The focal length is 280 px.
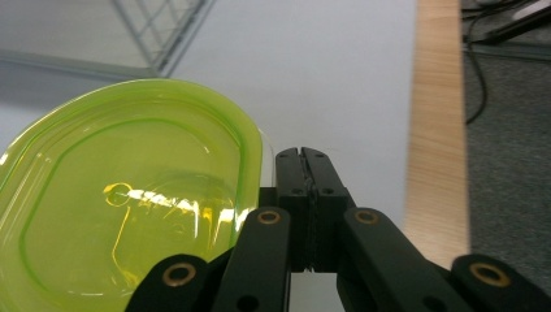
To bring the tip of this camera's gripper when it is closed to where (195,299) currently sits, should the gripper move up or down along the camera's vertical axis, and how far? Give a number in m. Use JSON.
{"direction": "down", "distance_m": 0.019}

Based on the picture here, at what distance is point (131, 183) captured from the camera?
0.15 meters

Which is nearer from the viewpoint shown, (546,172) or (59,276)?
(59,276)

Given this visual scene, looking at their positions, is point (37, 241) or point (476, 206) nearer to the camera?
point (37, 241)

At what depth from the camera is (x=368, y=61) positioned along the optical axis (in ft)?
0.67

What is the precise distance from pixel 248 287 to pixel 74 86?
234mm

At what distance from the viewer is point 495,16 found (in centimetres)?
100.5

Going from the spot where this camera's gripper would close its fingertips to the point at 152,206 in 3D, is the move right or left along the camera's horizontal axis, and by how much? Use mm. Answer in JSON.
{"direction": "left", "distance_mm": 70}

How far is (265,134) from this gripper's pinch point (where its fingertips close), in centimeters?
7.1

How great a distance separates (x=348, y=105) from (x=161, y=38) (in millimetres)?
147

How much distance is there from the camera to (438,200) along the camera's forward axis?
16.3 centimetres

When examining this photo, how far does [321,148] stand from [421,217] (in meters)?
0.07

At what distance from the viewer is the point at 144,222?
0.14 m

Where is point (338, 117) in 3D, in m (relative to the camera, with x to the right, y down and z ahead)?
(0.041, -0.024, 0.182)

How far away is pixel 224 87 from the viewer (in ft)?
0.66

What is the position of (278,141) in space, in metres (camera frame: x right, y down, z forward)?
(0.002, -0.009, 0.176)

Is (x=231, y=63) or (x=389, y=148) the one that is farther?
(x=231, y=63)

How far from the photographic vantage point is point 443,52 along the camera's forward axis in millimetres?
221

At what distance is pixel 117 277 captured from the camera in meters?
0.12

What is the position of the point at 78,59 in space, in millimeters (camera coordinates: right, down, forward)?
(-145, -71, 207)

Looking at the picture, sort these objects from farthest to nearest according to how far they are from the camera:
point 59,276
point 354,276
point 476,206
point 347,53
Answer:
point 476,206, point 347,53, point 59,276, point 354,276

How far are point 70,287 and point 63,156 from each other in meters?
0.08

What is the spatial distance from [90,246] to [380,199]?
14.6cm

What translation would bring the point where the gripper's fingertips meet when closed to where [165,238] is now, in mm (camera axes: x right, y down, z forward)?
(-59, 31, 16)

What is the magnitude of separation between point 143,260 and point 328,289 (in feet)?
0.29

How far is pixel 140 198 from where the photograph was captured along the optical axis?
145mm

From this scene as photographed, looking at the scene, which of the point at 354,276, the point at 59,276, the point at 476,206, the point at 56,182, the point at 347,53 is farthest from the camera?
the point at 476,206
